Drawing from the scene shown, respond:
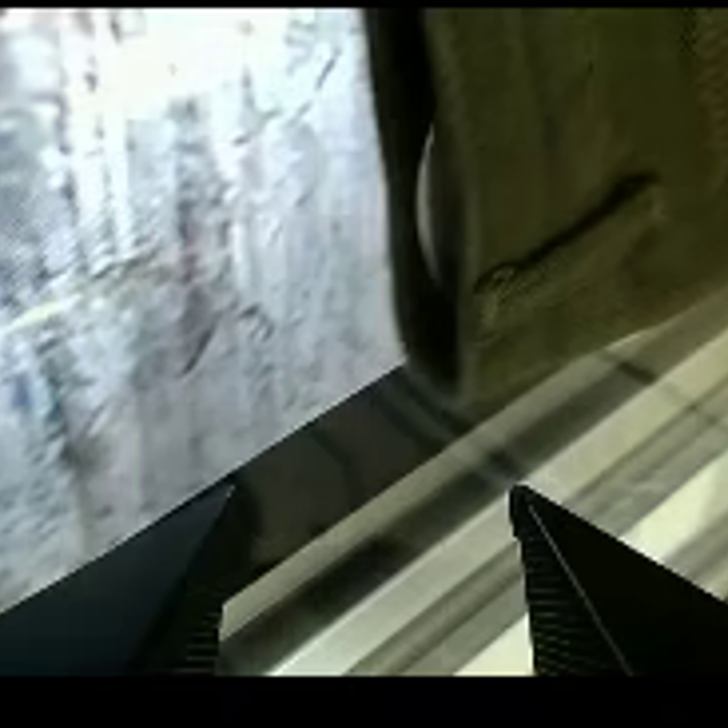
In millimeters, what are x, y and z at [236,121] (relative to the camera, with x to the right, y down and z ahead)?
(-24, -45, 178)

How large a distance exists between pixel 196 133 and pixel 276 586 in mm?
129

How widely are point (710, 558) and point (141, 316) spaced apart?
0.304 meters

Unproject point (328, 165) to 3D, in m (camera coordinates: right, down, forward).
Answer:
(-0.007, -0.041, 0.197)

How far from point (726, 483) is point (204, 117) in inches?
11.55

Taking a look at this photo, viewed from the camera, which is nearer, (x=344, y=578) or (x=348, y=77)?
(x=348, y=77)

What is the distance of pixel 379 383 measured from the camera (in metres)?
0.242

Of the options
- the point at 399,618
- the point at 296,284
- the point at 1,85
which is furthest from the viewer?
the point at 399,618

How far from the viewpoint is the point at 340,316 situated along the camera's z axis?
0.725 feet

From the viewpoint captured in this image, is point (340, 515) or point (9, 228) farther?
point (340, 515)

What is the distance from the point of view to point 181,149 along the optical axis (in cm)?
17.4

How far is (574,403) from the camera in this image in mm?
302

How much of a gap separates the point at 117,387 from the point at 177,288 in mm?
23

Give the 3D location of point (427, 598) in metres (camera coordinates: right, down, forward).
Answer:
(0.020, 0.074, 0.301)

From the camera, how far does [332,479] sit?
0.813 feet

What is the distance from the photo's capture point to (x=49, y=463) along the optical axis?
0.189m

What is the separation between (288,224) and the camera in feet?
0.650

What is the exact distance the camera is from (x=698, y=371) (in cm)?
33.9

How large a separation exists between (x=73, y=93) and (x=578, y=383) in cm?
19.0

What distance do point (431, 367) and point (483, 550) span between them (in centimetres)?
8.5

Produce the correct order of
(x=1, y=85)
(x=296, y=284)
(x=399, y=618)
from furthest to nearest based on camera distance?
(x=399, y=618) > (x=296, y=284) > (x=1, y=85)

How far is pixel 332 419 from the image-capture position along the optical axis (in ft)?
0.777

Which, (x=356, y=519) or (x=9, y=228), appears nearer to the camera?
(x=9, y=228)
